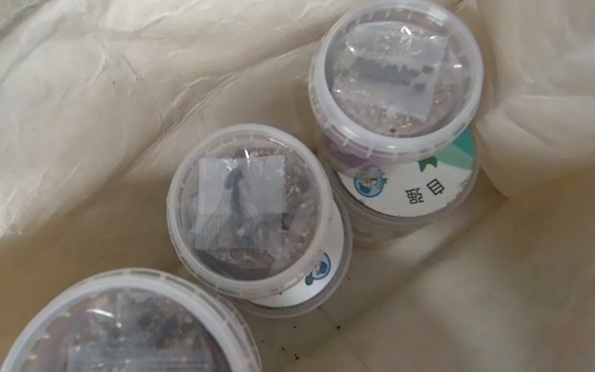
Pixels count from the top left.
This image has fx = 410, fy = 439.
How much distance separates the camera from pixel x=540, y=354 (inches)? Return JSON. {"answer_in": 8.7}
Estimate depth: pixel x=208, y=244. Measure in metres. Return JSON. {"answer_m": 0.169}
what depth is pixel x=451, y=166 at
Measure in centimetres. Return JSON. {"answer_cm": 24.8}
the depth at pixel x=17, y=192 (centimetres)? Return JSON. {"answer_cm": 14.3}
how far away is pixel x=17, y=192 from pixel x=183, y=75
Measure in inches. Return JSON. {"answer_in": 3.4}
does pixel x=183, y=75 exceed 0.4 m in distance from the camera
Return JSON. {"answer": false}
